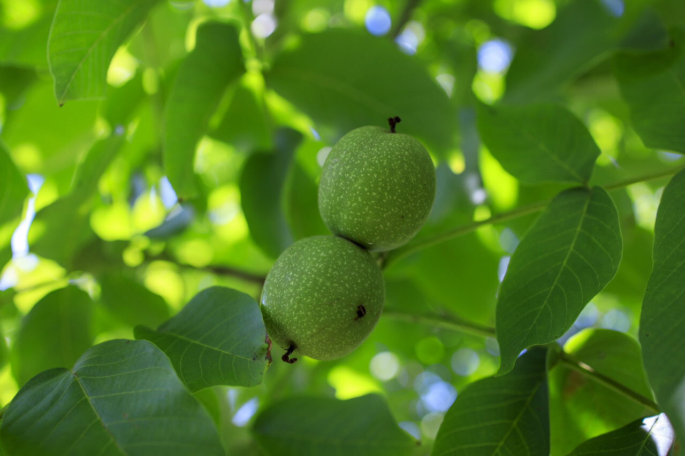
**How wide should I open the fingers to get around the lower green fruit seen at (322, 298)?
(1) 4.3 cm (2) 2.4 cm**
1

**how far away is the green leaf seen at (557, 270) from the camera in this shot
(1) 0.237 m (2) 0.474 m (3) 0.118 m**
1

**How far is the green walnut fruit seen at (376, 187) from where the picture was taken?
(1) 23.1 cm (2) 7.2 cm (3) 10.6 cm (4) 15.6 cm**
1

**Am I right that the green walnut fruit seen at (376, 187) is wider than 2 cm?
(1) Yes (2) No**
1

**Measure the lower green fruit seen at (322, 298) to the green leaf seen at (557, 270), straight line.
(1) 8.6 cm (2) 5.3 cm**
1

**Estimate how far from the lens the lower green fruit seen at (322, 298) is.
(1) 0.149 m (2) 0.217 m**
2

